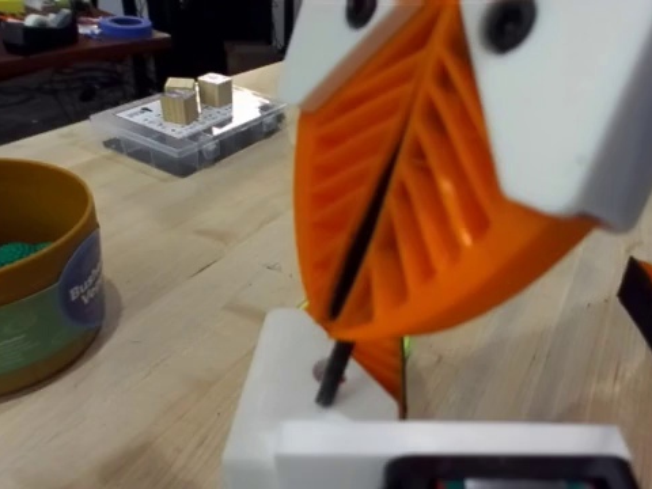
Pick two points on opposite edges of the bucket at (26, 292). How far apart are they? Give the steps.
Physical span ≈ 14.6 cm
Edges: (34, 162), (34, 383)
Span in the image = 383 - 162 = 221 px
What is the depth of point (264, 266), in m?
0.430
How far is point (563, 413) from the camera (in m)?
0.345
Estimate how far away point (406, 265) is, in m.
0.120
